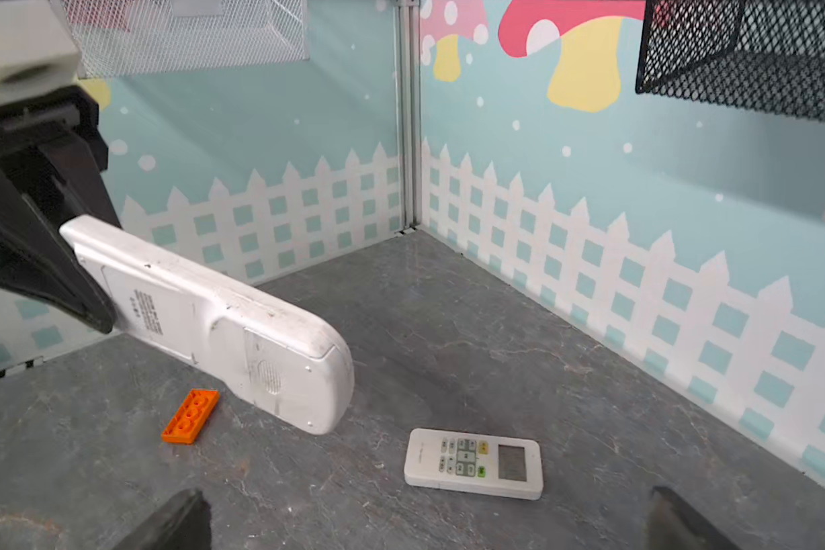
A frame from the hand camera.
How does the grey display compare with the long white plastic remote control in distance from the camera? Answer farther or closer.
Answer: farther
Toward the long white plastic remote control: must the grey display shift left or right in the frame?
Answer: left
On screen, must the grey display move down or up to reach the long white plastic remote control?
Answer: up
